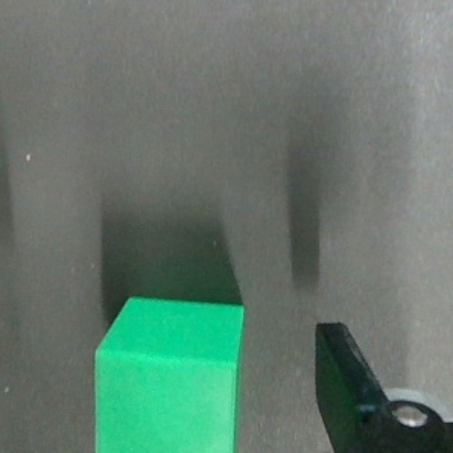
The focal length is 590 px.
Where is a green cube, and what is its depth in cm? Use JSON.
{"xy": [166, 357], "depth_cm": 14.2}
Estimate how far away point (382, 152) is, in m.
0.16
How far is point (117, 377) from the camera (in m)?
0.14
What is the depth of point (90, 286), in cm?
17.8
